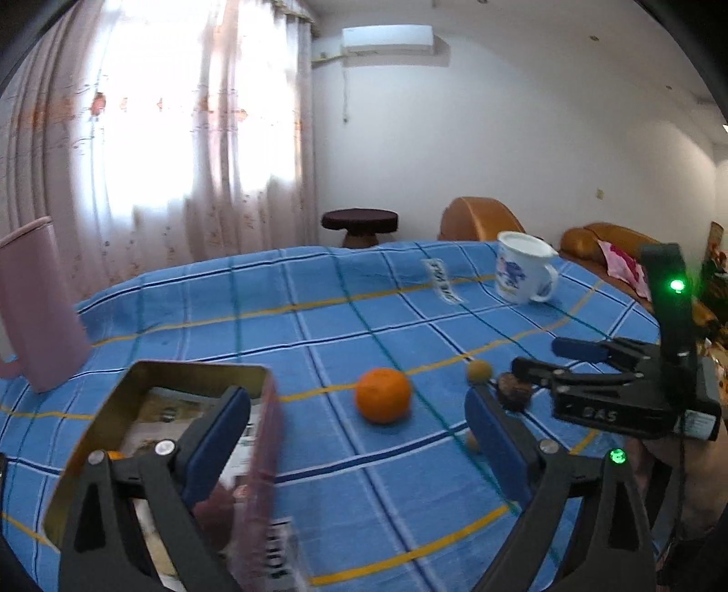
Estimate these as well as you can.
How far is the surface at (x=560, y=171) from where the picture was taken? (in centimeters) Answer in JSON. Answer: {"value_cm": 181.3}
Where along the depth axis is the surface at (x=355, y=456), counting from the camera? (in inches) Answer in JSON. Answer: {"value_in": 7.2}
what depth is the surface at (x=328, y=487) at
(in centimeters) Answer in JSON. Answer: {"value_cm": 16.0}
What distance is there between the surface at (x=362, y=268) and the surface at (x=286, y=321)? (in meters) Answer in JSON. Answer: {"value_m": 0.138}
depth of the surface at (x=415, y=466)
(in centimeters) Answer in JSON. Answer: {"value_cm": 17.4}
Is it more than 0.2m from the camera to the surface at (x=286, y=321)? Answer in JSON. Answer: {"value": true}
